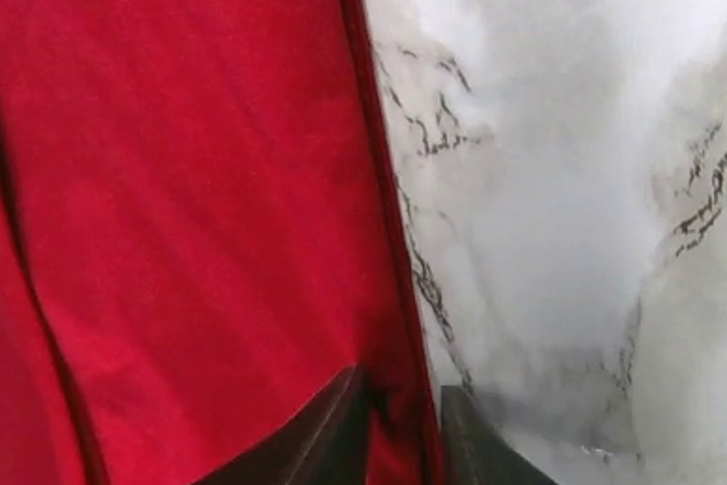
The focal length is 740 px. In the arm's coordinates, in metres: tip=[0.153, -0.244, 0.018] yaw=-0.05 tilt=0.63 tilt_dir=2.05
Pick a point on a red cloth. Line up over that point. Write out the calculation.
Red cloth: at (109, 209)
Where the gripper would land: (396, 402)
Gap right in the image ≈ -0.065 m
Gap up in the image ≈ 0.036 m
Image right, in the arm's axes = (cos(yaw), sin(yaw)) = (cos(-0.05), sin(-0.05)) = (0.999, -0.050)
Image up, in the arm's axes = (-sin(yaw), cos(yaw)) = (0.050, 0.999)
Move = gap right × image right + gap up × image up = -0.065 × (0.999, -0.050) + 0.036 × (0.050, 0.999) = (-0.063, 0.039) m
Target = tip + move = (0.153, -0.244) + (-0.063, 0.039) = (0.090, -0.205) m
Distance to move = √((-0.063)² + 0.039²) = 0.074 m
Lined up already (within 0.02 m)? 0.074 ≥ 0.02, so no
